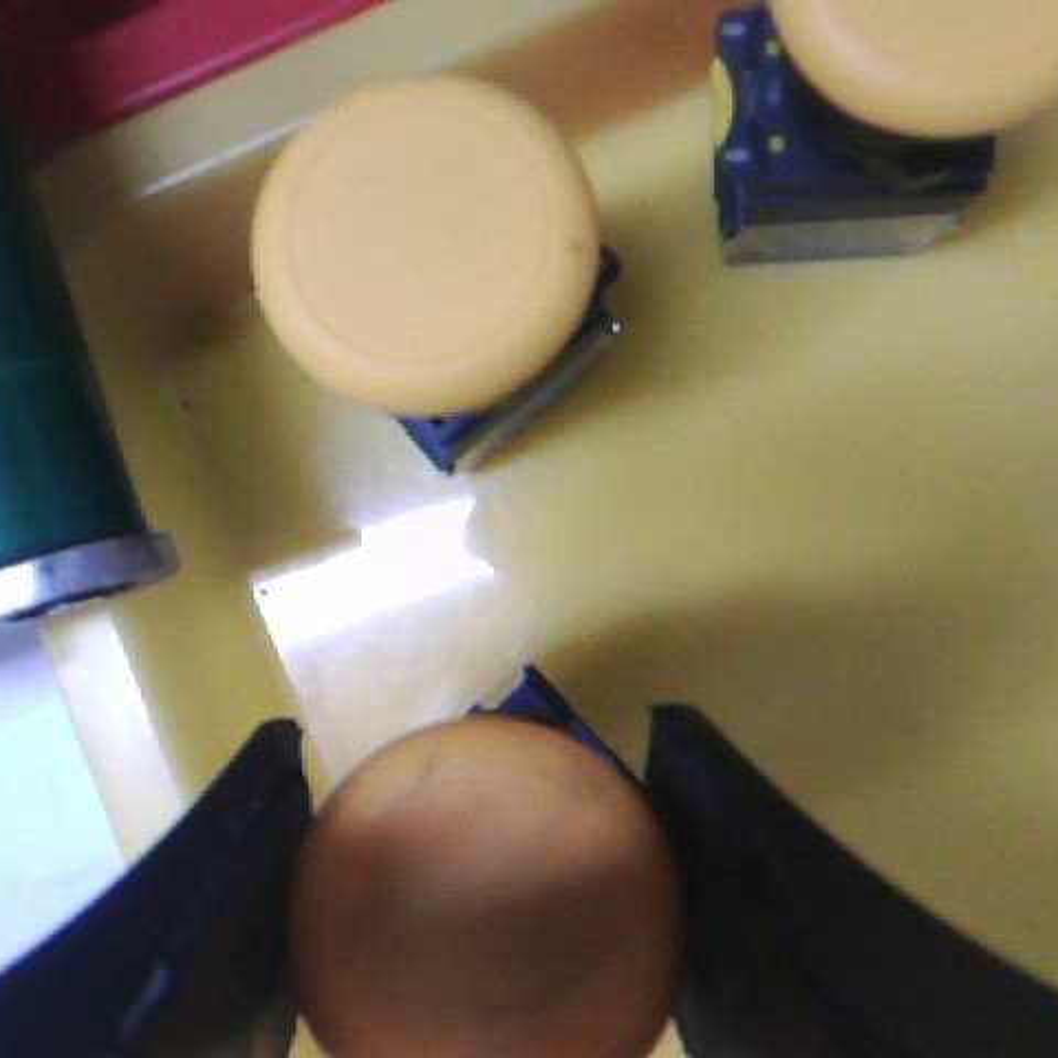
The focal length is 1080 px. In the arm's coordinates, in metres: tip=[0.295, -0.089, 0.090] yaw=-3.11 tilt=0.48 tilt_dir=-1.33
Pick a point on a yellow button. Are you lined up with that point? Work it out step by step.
Yellow button: at (490, 893)
Where the gripper would land: (497, 801)
Gap right in the picture ≈ 0.001 m
Gap up in the picture ≈ -0.004 m
Picture right, in the arm's axes = (cos(yaw), sin(yaw)) = (cos(-3.11), sin(-3.11)) = (-1.000, -0.032)
Picture up, in the arm's axes = (-sin(yaw), cos(yaw)) = (0.032, -1.000)
Move = gap right * picture right + gap up * picture up = 0.001 * (-1.000, -0.032) + (-0.004) * (0.032, -1.000) = (-0.001, 0.004) m
Target = tip + move = (0.295, -0.089) + (-0.001, 0.004) = (0.294, -0.085) m
Length of the move = sqrt((-0.001)^2 + 0.004^2) = 0.004 m
Lined up (within 0.02 m)? 0.004 < 0.02, so yes
